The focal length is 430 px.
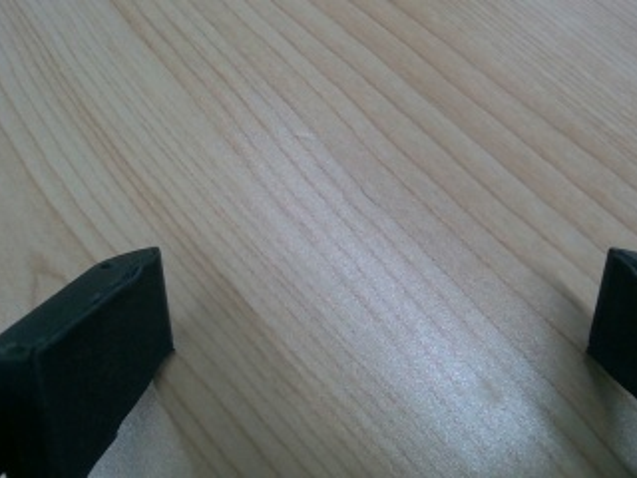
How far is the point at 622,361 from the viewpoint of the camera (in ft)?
0.24

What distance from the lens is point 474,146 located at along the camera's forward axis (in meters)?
0.12

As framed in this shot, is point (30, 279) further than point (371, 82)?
No

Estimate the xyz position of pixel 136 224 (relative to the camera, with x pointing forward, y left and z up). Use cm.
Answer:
(11.2, 4.6, 0.4)

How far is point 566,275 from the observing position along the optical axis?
0.10 meters

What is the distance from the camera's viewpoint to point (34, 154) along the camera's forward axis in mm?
123

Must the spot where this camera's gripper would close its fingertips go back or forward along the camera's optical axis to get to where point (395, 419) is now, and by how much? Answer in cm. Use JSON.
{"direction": "back", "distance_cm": 2.3}

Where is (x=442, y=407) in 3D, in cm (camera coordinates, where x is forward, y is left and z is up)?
(8.9, -2.6, -3.5)

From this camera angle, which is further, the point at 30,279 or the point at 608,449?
the point at 30,279

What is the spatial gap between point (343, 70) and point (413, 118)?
0.091 feet

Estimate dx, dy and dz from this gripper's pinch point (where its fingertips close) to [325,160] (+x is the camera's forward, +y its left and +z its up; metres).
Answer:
(0.006, 0.012, 0.028)

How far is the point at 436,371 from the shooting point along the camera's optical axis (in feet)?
0.30

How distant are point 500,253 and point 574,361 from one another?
28 millimetres

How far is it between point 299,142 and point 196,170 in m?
0.03

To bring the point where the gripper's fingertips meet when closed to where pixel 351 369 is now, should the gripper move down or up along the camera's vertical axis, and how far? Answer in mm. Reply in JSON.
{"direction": "down", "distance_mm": 22}

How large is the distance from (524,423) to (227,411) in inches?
2.42

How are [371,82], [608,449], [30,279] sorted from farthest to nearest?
[371,82]
[30,279]
[608,449]

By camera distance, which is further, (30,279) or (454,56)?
(454,56)

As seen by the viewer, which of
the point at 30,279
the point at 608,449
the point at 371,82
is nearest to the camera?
the point at 608,449

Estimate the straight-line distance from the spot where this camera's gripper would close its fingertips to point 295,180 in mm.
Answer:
30

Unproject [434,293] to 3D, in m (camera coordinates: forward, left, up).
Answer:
(0.100, -0.027, -0.013)

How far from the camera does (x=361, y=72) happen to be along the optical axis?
0.13 m

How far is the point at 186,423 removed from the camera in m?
0.09

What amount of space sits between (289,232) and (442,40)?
0.272 ft

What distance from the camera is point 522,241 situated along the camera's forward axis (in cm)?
10.5

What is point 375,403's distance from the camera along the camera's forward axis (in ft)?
0.29

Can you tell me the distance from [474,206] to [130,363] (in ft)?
0.28
